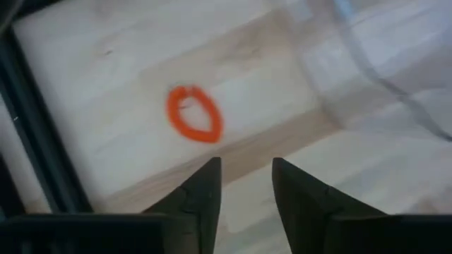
I'd like the real length of the orange-red spring keychain, please. Answer: 7 cm
Tell me how wide the orange-red spring keychain is. Answer: 4 cm
In this picture, how far from the camera is the orange-red spring keychain? Answer: 22 cm
